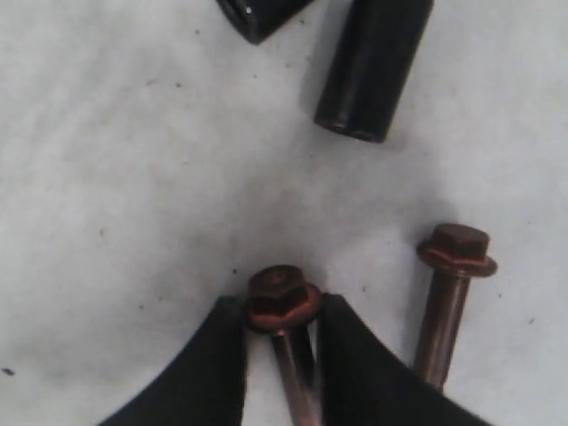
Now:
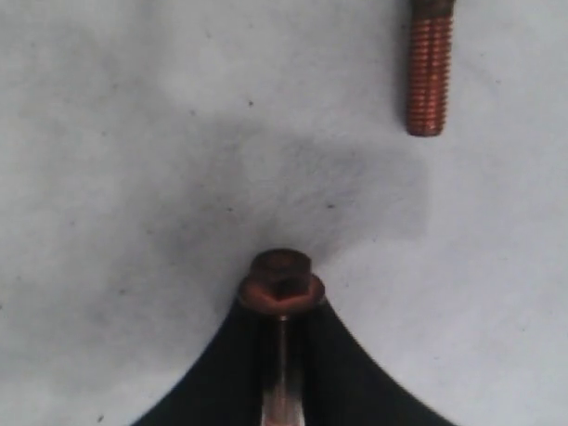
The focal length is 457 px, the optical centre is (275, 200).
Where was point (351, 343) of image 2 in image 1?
on the gripper
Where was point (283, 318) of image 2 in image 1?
moved
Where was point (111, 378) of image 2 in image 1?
out of view
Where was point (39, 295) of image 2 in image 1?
out of view
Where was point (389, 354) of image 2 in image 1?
out of view
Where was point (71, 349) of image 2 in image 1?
out of view
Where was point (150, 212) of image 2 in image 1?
out of view
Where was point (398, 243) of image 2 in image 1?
out of view
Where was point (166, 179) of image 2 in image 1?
out of view
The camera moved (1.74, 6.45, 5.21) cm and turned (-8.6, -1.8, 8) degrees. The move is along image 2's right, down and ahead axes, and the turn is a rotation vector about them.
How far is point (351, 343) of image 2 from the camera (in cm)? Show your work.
Match in image 1: it moves with the camera, so can't triangulate
Depth: about 8.9 cm
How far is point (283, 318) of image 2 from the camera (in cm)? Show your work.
Match in image 1: it moved, so can't triangulate
Depth: about 10.1 cm
